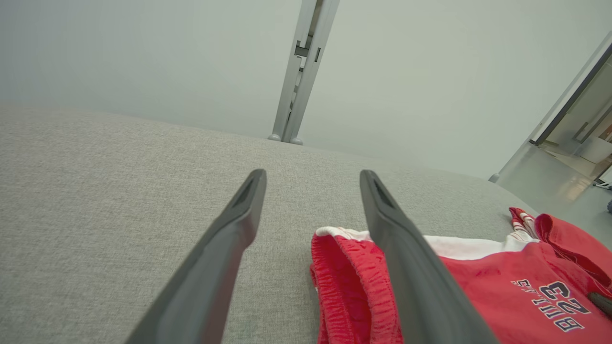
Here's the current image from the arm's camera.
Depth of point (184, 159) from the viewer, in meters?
0.278 meters
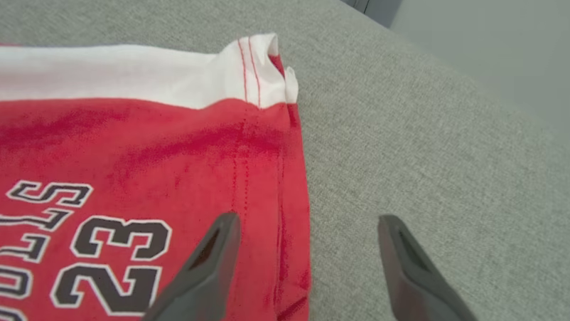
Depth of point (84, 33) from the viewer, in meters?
0.178 meters
